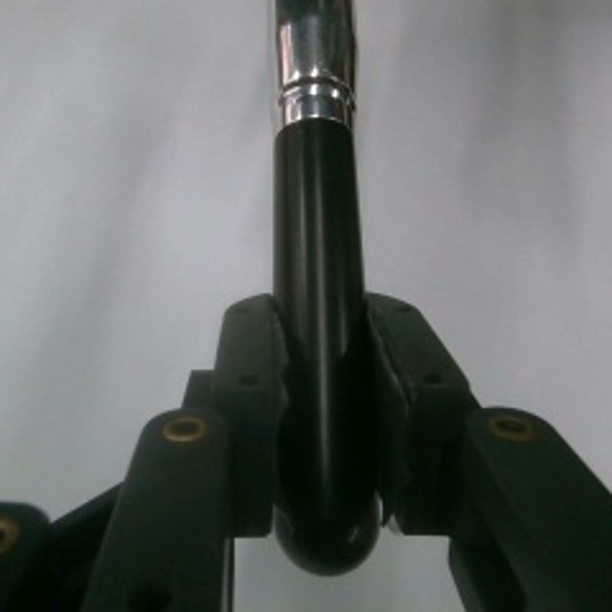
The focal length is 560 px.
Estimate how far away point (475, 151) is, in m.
0.243
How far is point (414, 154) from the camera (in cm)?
23.6
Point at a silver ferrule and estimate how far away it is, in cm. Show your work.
Position in the image: (312, 29)
Opposite edges: (278, 64), (355, 62)
Apparent size = sqrt((355 - 278)**2 + (64 - 62)**2) = 77 px
True size ~ 1.7 cm
Distance from the camera = focal length * true size / apparent size = 560 * 1.7 / 77 = 12.4 cm
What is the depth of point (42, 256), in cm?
18.4
